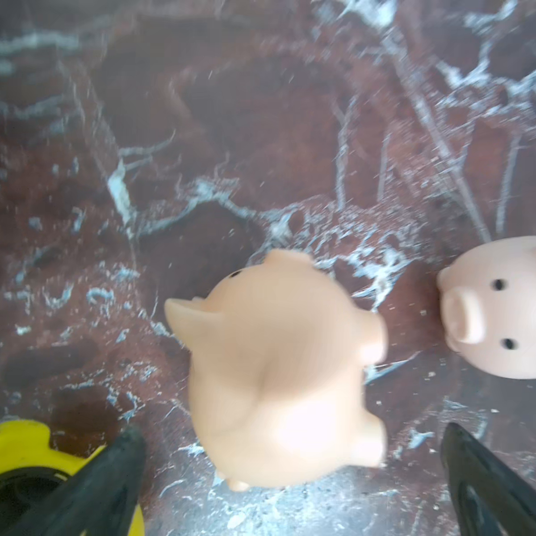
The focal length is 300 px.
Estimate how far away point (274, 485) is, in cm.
14.8
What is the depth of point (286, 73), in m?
0.269
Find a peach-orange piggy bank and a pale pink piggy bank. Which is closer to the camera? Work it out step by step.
Peach-orange piggy bank: at (279, 337), depth ≈ 13.7 cm
Pale pink piggy bank: at (532, 295), depth ≈ 19.2 cm
Comparison: 13.7 < 19.2
Closer to the camera: peach-orange piggy bank
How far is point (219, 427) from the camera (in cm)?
13.7
